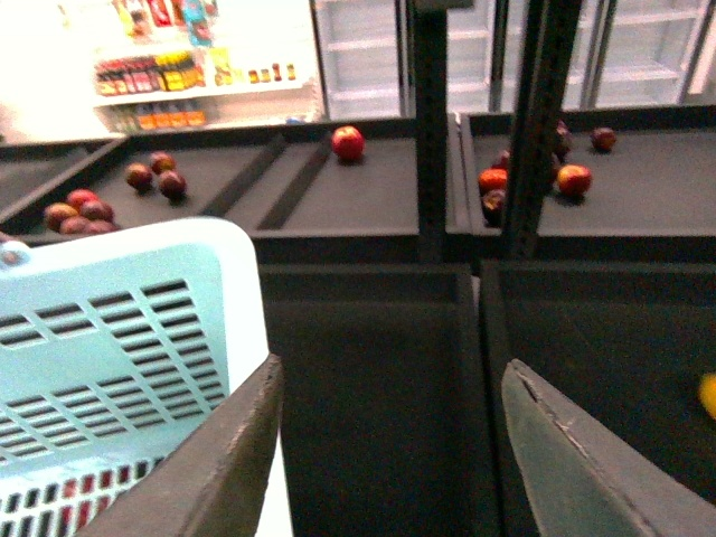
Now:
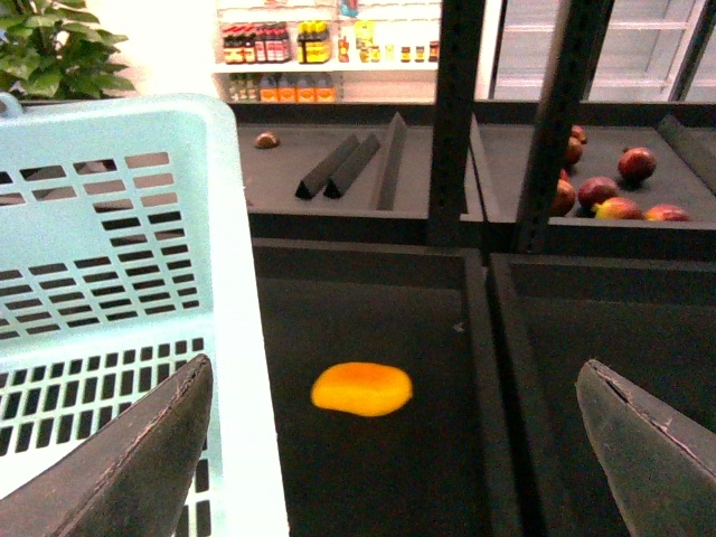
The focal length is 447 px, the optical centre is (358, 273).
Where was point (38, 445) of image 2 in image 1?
out of view
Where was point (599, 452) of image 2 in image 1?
on the gripper
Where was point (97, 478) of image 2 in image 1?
on the gripper
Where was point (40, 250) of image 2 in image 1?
[63, 377]
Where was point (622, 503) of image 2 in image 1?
on the gripper
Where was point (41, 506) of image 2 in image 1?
on the gripper
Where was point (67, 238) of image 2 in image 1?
[89, 365]
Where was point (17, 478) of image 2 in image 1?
out of view
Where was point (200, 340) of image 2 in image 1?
hidden
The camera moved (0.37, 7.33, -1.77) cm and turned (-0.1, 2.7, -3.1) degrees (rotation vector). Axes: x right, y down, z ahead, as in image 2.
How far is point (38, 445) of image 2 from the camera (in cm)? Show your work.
Same point in image 1: out of view, so can't triangulate
Depth by eye ≈ 32.4 cm
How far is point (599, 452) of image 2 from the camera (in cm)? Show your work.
Same point in image 1: it moves with the camera, so can't triangulate
Depth by eye ≈ 9.2 cm
